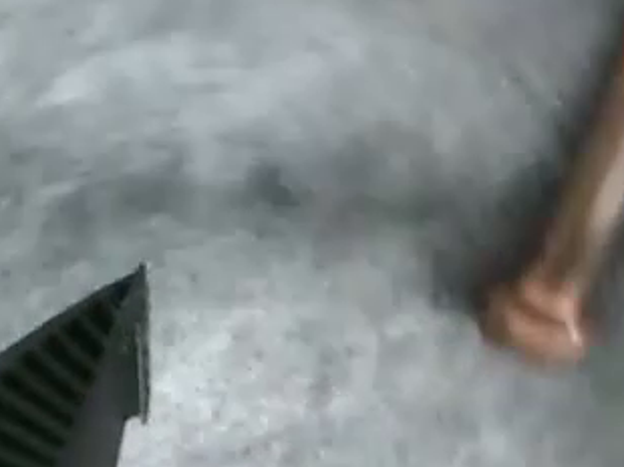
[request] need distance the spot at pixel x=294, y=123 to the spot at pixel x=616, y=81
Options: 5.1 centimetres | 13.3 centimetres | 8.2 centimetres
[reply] 5.1 centimetres
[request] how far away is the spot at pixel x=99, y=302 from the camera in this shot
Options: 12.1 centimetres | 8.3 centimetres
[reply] 12.1 centimetres
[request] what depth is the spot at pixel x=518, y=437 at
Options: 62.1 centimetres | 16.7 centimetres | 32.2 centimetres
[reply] 16.7 centimetres
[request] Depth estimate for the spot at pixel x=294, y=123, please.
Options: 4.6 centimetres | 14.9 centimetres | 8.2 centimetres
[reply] 14.9 centimetres
